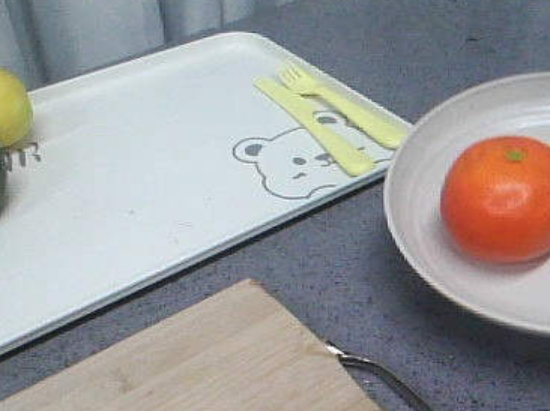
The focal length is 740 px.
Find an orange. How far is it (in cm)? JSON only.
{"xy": [508, 198], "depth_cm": 39.6}
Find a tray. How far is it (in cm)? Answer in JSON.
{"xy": [143, 180], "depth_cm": 53.6}
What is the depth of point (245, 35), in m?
0.69
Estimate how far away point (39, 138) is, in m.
0.58
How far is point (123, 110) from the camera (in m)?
0.61
